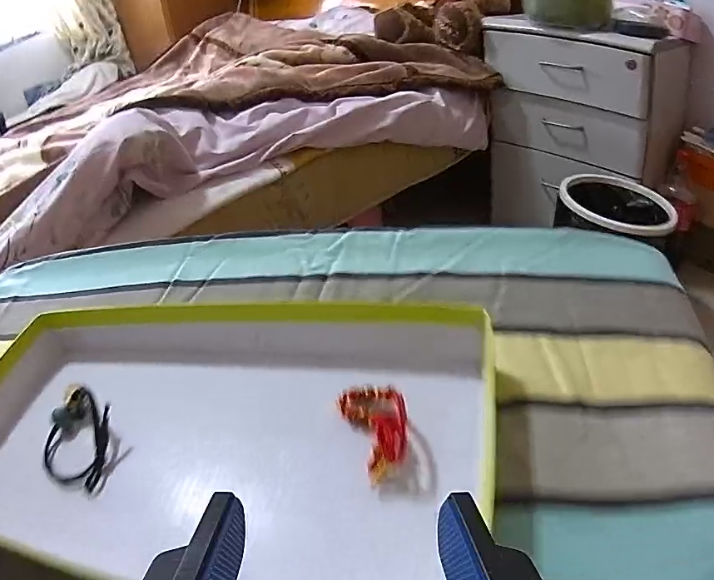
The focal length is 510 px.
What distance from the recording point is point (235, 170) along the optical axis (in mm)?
859

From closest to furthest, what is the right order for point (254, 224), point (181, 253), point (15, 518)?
point (15, 518) < point (181, 253) < point (254, 224)

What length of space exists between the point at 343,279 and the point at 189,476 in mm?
160

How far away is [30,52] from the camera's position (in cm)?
217.8

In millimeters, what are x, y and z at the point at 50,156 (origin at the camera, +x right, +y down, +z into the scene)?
(-755, -367, 1095)

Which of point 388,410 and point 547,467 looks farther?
point 388,410

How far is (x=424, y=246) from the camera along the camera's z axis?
34.0 cm

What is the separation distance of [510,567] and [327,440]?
146 millimetres

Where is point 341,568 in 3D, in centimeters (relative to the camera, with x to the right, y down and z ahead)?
(-0.5, 10.2, 16.8)

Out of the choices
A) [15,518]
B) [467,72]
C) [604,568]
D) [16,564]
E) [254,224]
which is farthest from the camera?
[467,72]

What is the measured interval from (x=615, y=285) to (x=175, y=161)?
71.4cm

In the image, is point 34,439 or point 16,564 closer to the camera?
point 16,564

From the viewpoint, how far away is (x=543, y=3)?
921 mm

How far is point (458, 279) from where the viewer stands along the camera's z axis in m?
0.310

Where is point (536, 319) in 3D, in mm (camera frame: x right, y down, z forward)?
(99, 14, 272)

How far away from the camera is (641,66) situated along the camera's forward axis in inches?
32.65

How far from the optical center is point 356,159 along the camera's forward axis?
0.986 metres

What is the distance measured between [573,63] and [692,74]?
44.4 centimetres

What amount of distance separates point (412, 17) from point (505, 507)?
1.287 m

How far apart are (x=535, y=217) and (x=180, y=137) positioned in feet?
2.780

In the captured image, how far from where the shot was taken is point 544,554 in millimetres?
162

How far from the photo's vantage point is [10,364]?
265 millimetres

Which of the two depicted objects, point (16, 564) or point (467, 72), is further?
point (467, 72)
